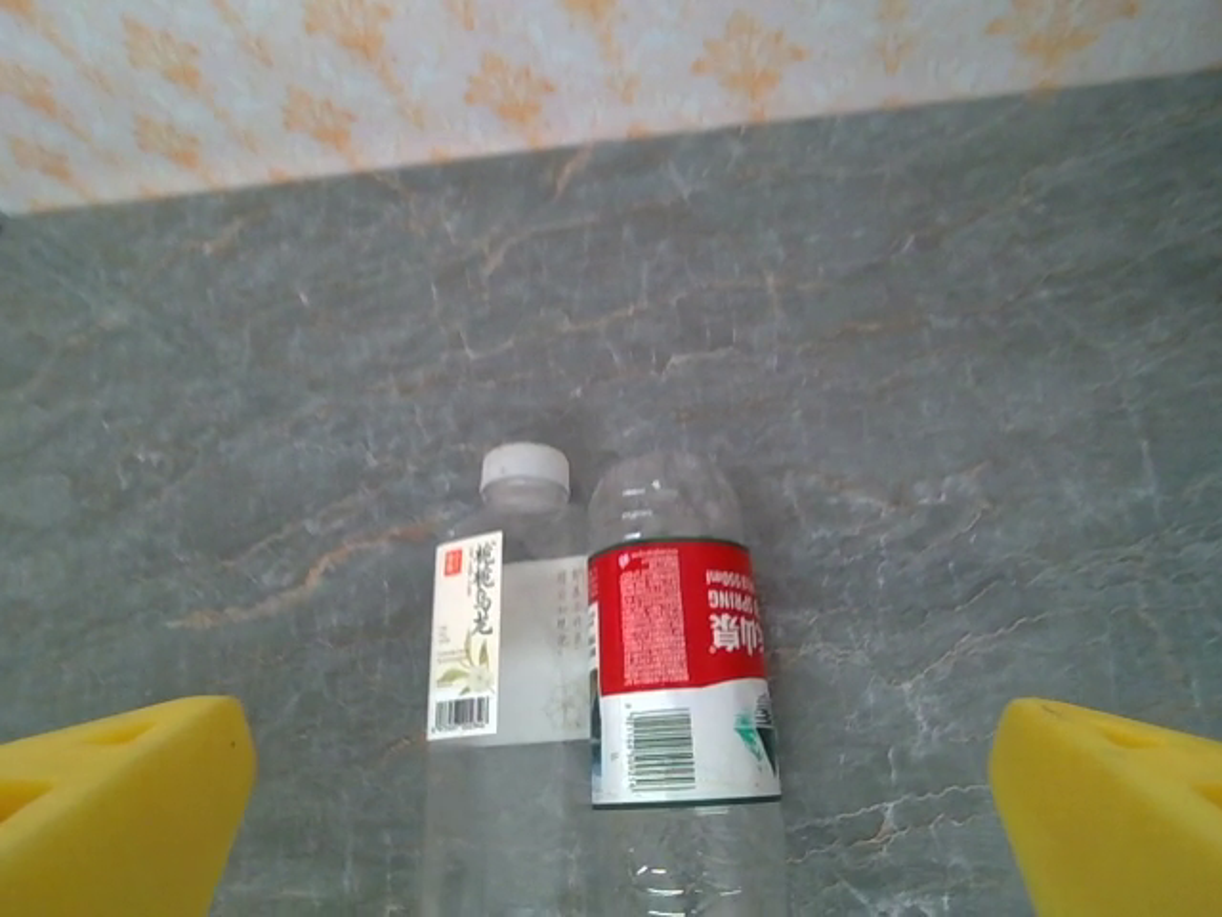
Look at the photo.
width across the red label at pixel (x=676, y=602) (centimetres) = 6
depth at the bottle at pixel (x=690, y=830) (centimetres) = 24
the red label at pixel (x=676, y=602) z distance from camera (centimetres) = 27
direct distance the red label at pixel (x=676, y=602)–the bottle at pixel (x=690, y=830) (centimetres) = 7
